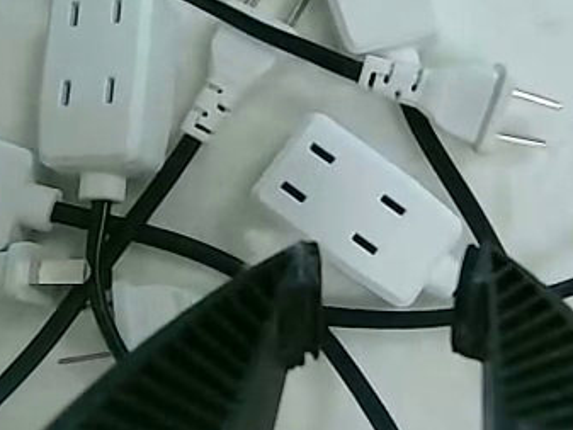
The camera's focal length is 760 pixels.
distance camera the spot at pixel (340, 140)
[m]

Depth: 0.195 m.

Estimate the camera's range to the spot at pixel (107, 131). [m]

It's 0.195 m away.

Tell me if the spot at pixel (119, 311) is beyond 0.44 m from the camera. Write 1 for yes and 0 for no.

0

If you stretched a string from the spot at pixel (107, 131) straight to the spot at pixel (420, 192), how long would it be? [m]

roughly 0.079 m

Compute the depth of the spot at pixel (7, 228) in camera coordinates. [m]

The depth is 0.200 m.

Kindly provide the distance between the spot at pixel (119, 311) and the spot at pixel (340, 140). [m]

It's about 0.072 m.

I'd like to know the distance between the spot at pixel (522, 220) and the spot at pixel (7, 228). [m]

Looks like 0.133 m.

